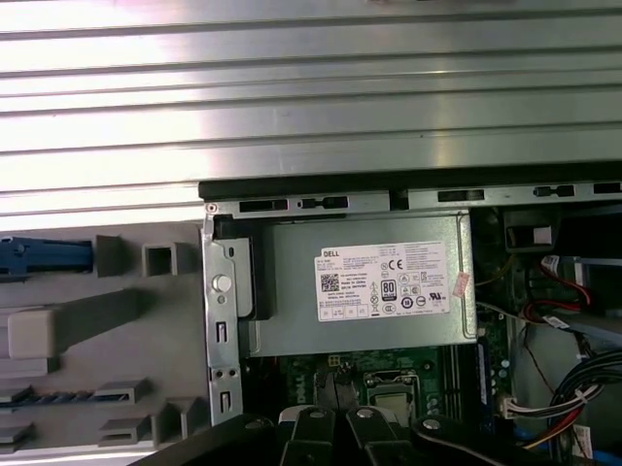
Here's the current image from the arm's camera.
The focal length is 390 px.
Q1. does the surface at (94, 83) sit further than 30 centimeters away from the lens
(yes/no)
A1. yes

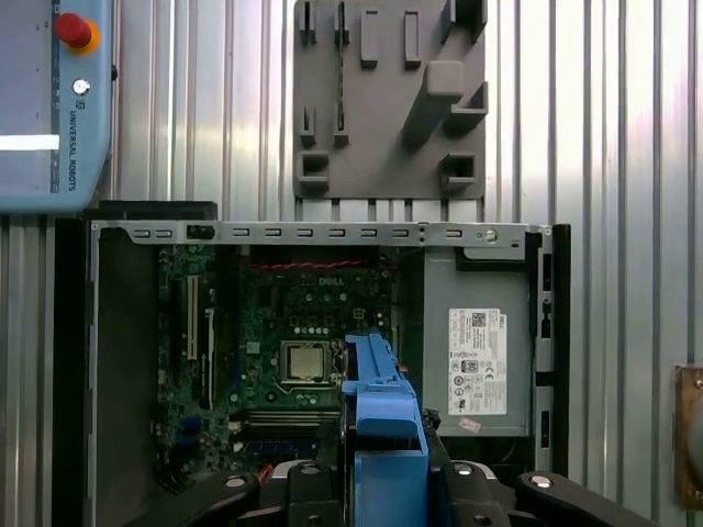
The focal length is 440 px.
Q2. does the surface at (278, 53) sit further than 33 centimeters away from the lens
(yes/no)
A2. yes

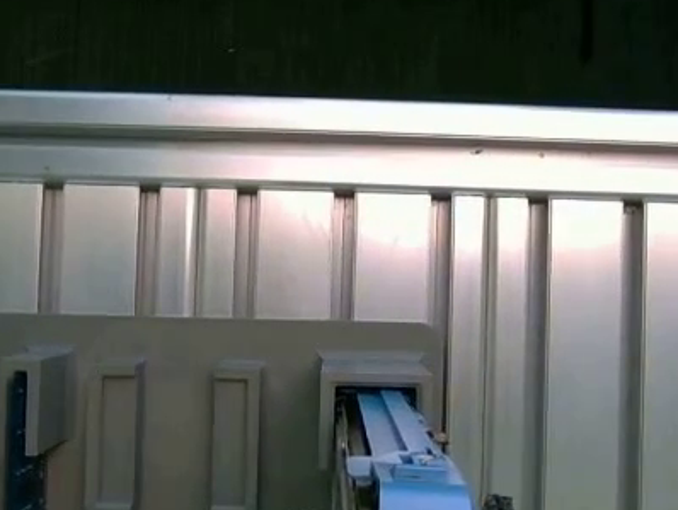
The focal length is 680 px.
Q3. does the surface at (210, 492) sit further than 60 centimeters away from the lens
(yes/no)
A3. no

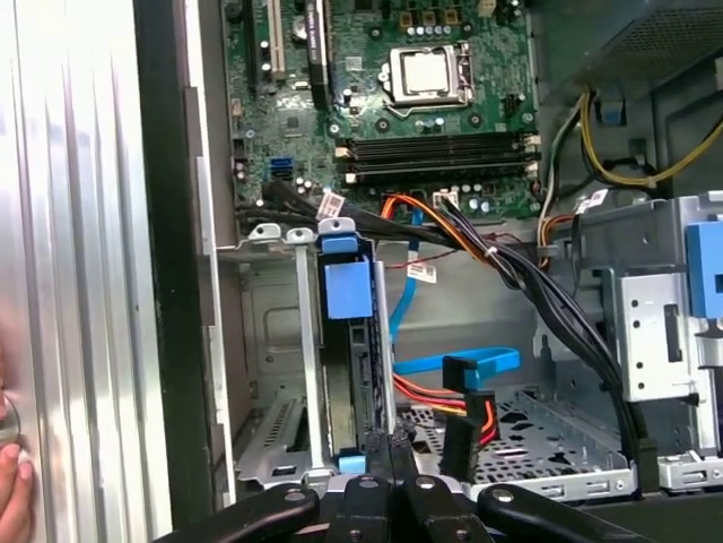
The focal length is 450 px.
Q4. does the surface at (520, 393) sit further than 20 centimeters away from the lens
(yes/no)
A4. yes

